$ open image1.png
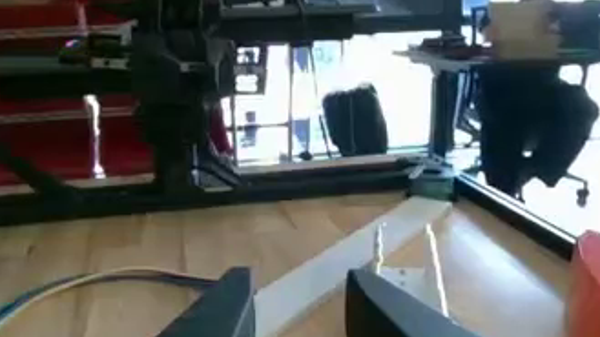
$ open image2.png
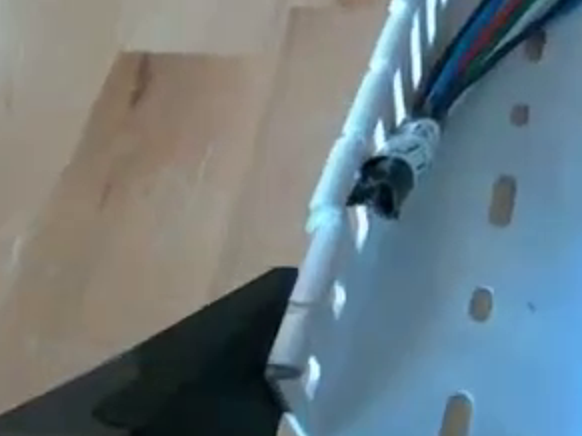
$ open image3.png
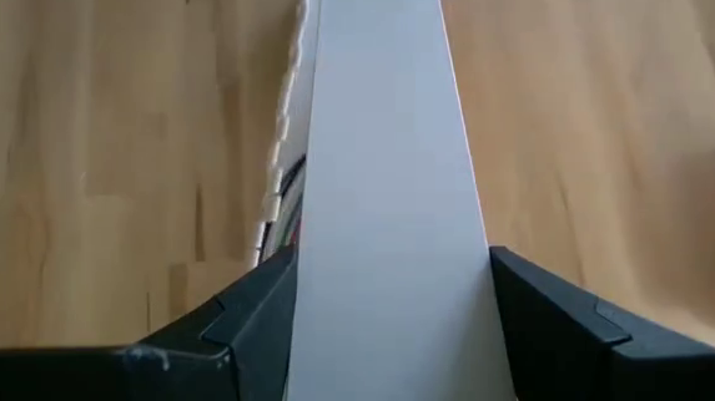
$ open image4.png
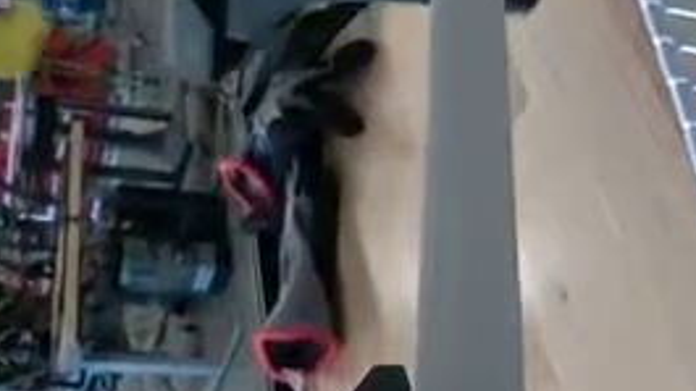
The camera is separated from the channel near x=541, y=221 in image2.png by 13.6 centimeters.
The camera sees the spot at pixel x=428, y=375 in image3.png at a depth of 8.1 centimeters.
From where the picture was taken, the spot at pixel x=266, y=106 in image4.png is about 66.9 centimeters away.
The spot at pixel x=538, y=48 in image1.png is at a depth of 206.0 centimeters.
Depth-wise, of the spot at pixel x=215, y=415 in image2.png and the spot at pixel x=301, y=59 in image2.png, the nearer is the spot at pixel x=215, y=415 in image2.png.
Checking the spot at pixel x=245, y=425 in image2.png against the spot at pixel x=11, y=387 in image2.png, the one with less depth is the spot at pixel x=245, y=425 in image2.png.
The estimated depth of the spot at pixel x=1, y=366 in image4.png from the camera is 321.2 centimeters.
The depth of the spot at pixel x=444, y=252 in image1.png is 57.9 centimeters.
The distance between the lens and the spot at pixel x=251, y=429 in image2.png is 9.0 centimeters.
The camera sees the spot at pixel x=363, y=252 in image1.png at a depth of 57.4 centimeters.
